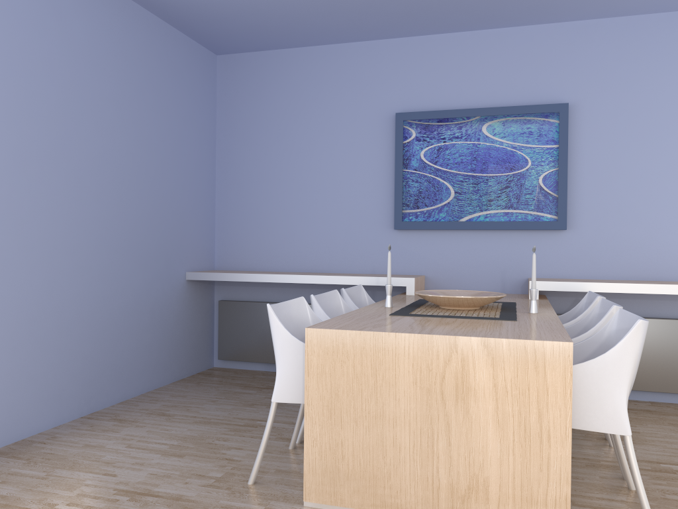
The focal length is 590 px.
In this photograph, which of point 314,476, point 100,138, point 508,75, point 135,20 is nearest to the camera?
point 314,476

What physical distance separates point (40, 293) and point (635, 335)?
2.94 meters

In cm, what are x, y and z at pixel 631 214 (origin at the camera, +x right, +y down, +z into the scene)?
(206, -28, 413)

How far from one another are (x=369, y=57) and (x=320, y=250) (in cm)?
159

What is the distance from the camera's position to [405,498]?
224cm

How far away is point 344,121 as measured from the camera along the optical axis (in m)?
4.74

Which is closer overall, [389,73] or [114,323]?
[114,323]

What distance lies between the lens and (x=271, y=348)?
4852 millimetres

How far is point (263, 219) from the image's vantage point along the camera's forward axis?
16.3 feet

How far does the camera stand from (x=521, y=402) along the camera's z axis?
2.11 meters

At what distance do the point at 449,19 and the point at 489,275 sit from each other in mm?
1885

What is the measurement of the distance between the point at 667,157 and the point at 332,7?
2534 millimetres

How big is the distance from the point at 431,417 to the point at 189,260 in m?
2.98

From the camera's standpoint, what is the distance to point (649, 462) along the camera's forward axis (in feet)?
9.53

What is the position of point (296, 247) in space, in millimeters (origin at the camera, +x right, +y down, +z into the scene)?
(-348, -58, 4866)

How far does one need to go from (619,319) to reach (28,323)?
2956 millimetres

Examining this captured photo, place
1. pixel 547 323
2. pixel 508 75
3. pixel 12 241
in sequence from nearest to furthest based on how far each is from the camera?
pixel 547 323, pixel 12 241, pixel 508 75

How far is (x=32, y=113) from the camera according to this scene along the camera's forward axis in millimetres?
3168

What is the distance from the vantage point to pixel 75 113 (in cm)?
348

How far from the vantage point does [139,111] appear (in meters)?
4.06

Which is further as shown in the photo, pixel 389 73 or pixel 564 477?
pixel 389 73

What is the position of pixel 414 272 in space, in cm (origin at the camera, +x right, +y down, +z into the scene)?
(59, 14, 458)

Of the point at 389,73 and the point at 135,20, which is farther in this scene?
the point at 389,73
